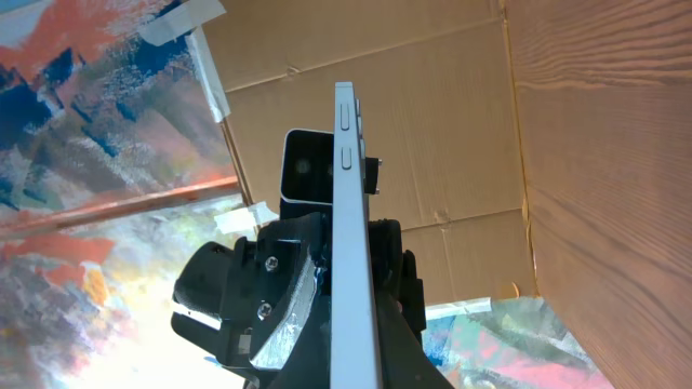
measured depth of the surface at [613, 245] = 17.4 in.
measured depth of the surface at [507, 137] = 27.7 in.
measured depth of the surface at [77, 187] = 33.8 in.
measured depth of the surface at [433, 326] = 33.7 in.
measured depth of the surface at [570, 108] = 18.9 in.
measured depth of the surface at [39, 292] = 38.0 in.
